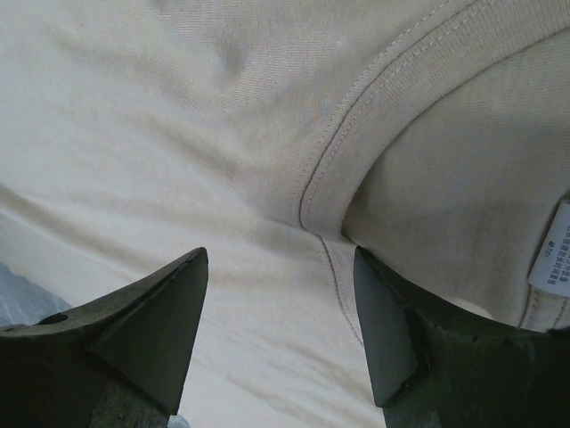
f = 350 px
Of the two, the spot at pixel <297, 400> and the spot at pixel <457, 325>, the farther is the spot at pixel <297, 400>.
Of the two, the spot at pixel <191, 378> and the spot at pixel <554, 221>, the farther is the spot at pixel <191, 378>.
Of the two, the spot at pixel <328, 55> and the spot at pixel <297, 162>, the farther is the spot at pixel <297, 162>.
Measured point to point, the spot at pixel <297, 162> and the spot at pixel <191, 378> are 26.2 centimetres apart.
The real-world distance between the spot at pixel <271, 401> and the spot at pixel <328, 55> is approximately 24.6 centimetres.
